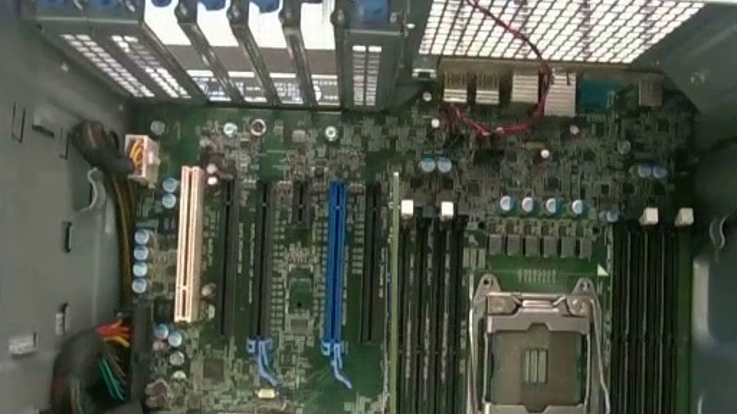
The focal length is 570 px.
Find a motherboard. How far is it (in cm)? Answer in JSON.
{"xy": [400, 282], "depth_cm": 32.3}
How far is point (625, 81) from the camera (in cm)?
31.0
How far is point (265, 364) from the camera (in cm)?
31.0
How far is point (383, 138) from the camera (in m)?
0.328
